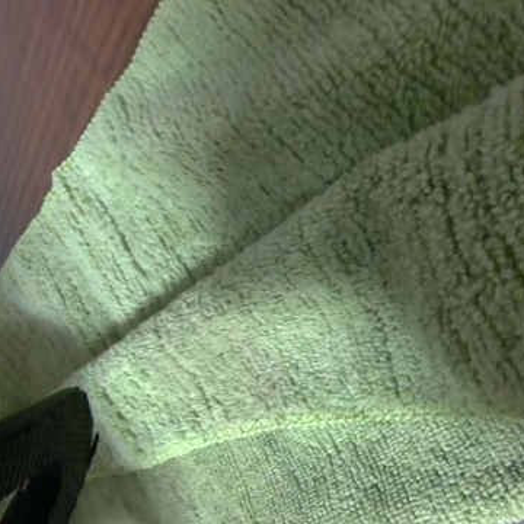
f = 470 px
Ignoring left-right and up-down, how far ahead of the fingers along the approach axis is the cloth at (345,307), in m?
=> Approx. 0.021 metres.
Relative to the gripper's current aim, how far over and up or down is the cloth at (345,307), in m?
=> Right 0.006 metres, up 0.017 metres.
